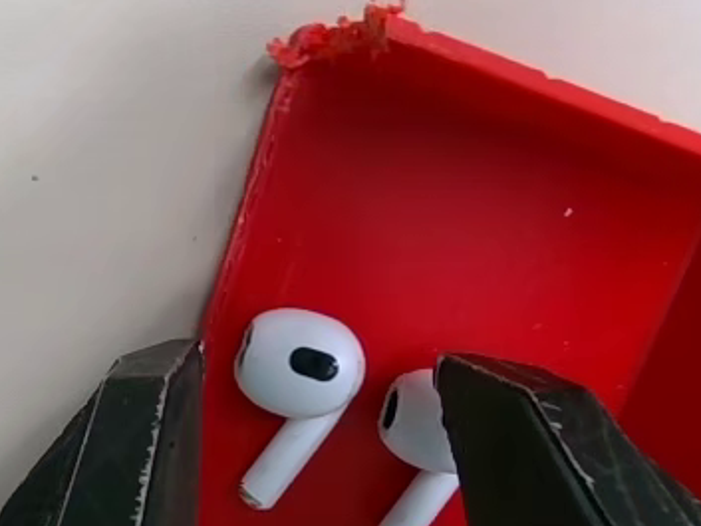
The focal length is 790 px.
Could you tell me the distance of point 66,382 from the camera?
109 mm

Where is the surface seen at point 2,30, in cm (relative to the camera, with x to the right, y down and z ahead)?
(-4.6, -3.1, 10.2)

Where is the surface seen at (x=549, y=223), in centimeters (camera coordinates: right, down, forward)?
(2.9, -0.6, 12.0)

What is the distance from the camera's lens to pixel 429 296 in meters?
0.117

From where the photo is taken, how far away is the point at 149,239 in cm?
11.0

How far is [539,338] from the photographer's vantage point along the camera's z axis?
124 millimetres

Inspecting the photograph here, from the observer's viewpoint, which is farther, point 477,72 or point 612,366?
point 612,366

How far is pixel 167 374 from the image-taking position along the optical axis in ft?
0.272

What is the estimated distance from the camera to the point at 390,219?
0.373 ft

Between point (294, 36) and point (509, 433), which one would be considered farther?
point (294, 36)

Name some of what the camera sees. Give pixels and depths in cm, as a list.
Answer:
- earbuds [300, 382]: 10.3 cm

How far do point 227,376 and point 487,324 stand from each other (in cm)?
4.0

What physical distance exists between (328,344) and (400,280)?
0.057 feet

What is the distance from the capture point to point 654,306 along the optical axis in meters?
0.126

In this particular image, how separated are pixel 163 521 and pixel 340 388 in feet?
0.143

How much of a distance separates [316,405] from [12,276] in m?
0.046

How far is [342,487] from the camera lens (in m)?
0.118
